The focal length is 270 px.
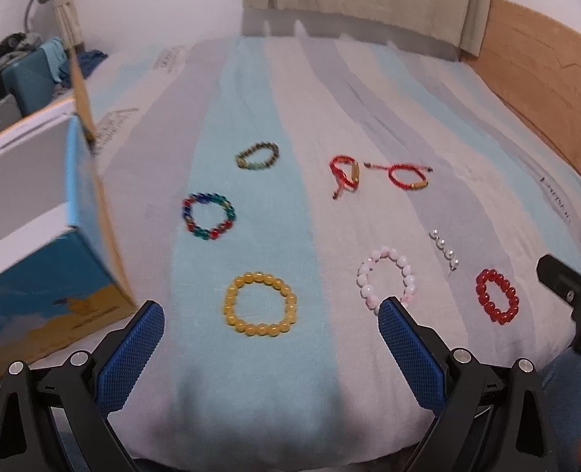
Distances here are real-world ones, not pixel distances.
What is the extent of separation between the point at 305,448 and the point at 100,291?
0.656 ft

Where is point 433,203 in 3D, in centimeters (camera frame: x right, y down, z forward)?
(20.2, -4.4, 33.2)

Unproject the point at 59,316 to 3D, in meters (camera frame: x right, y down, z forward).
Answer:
(-0.184, 0.067, 0.145)

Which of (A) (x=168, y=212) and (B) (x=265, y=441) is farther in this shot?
(A) (x=168, y=212)

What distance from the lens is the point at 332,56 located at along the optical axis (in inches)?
32.35

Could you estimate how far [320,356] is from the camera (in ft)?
0.667

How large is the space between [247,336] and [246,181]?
19.4 cm

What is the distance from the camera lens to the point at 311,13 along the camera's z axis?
0.898m

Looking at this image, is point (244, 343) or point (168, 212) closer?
point (244, 343)

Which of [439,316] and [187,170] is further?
[187,170]

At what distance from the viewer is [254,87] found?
1.893ft

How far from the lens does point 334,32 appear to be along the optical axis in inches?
38.82

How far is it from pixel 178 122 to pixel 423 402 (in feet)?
1.713

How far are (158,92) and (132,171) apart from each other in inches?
15.25

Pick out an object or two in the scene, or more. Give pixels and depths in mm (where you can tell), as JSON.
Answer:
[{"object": "multicoloured bead bracelet", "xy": [208, 216]}, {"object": "dark green bead bracelet", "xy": [257, 155]}, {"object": "yellow bead bracelet", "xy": [259, 303]}, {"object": "bed", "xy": [315, 90], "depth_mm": 589}]

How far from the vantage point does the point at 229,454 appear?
14.6 centimetres

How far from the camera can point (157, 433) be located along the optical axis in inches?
5.77

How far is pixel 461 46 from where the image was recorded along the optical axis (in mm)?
940
